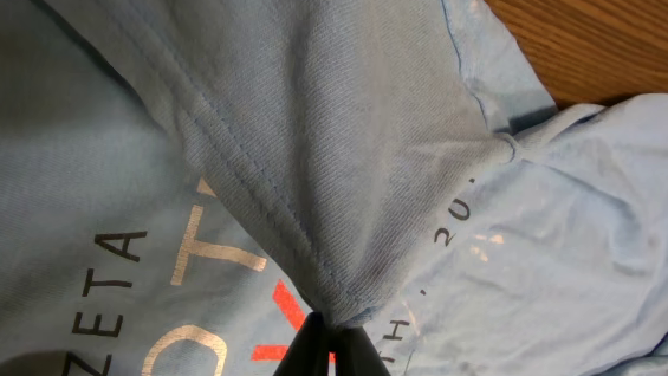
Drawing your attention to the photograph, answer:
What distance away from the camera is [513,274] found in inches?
8.76

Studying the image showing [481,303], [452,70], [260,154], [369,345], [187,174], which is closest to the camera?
[369,345]

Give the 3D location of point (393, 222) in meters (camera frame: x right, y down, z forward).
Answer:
(0.017, 0.010, 0.112)

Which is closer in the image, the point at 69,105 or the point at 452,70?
the point at 69,105

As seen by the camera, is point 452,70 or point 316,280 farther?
point 452,70

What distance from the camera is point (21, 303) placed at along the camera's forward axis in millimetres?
113

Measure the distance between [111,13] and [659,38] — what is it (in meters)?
0.282

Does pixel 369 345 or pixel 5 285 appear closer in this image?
pixel 369 345

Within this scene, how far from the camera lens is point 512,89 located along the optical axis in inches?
7.13

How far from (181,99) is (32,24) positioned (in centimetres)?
4.0

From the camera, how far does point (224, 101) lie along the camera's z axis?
10.5cm

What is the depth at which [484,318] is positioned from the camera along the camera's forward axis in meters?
0.223

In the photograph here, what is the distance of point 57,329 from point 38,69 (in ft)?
0.260

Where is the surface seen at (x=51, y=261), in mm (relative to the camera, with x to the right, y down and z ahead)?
(-85, 22, 114)

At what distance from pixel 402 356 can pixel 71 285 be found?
0.509 feet

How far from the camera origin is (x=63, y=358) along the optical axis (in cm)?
12.4

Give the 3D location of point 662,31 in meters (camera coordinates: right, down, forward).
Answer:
(0.193, -0.092, 0.225)

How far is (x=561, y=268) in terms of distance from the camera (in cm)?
24.3

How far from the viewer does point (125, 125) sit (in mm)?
113

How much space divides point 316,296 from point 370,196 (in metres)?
0.031

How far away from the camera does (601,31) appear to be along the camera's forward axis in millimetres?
201

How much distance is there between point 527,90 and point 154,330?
19.2cm

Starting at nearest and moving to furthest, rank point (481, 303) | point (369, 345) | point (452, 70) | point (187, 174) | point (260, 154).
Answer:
point (369, 345) < point (260, 154) < point (187, 174) < point (452, 70) < point (481, 303)
